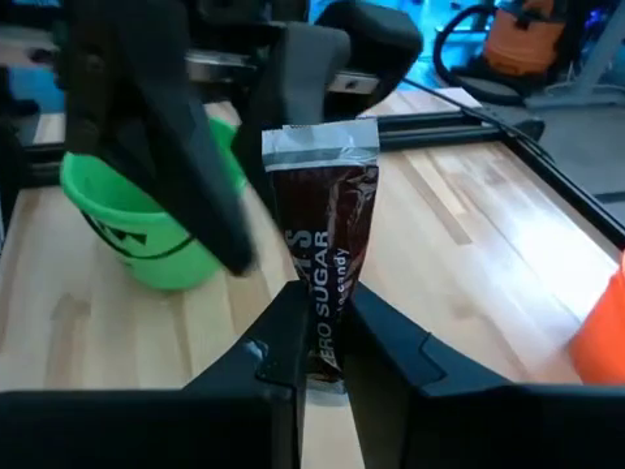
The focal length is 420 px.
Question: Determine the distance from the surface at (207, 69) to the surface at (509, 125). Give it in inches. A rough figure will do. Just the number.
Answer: 26

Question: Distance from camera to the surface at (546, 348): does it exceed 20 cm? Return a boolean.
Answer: true

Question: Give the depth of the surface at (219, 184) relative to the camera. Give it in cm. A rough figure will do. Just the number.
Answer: 11

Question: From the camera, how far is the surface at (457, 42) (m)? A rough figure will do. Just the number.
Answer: 3.37

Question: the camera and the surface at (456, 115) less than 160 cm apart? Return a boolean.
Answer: true

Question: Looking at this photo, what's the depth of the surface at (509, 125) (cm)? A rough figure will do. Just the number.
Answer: 70

